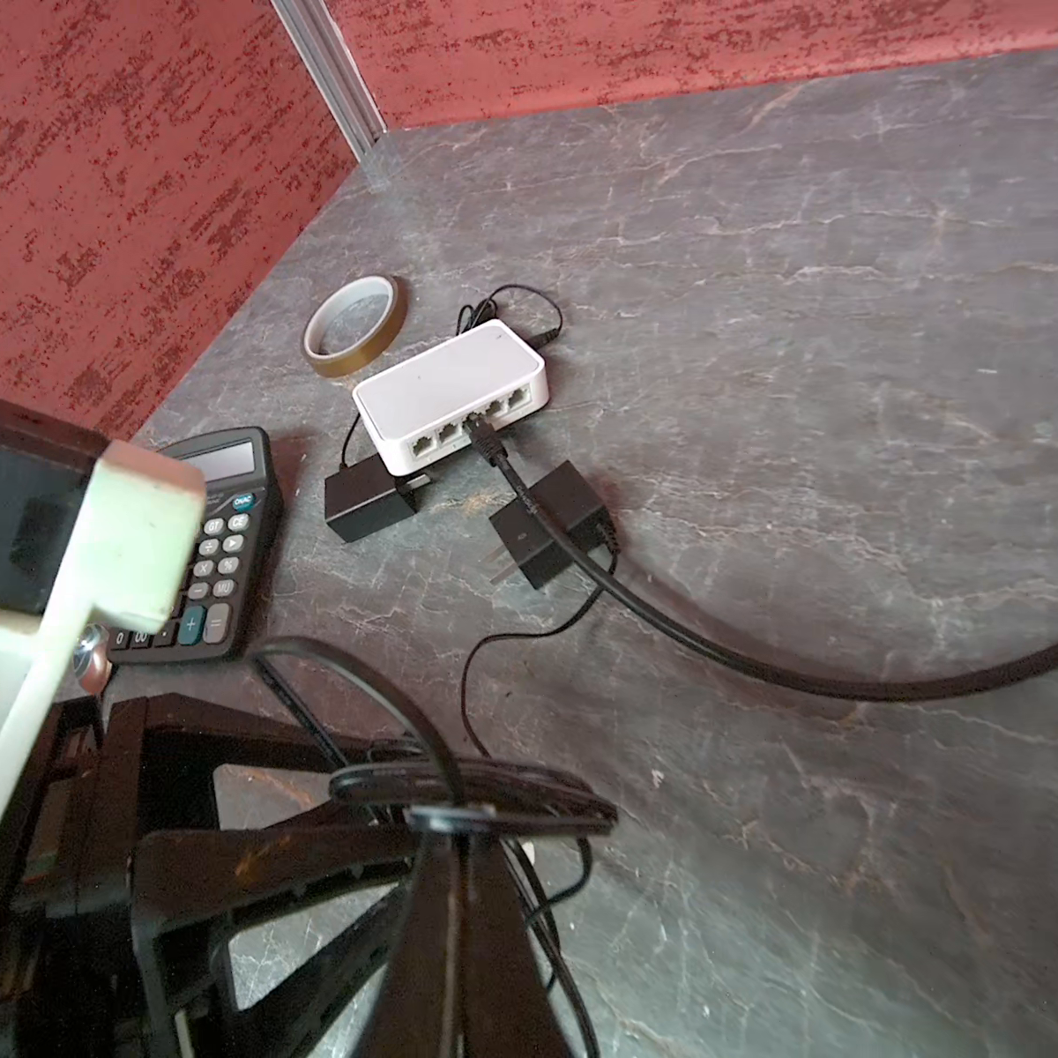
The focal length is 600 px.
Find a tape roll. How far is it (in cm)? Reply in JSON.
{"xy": [346, 361], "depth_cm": 45.5}
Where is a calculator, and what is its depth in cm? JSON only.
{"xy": [205, 626], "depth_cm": 36.5}
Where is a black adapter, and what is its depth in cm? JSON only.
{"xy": [563, 490], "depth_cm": 28.7}
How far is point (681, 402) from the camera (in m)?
0.312
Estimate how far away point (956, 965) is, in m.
0.172
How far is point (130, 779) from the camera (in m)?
0.141
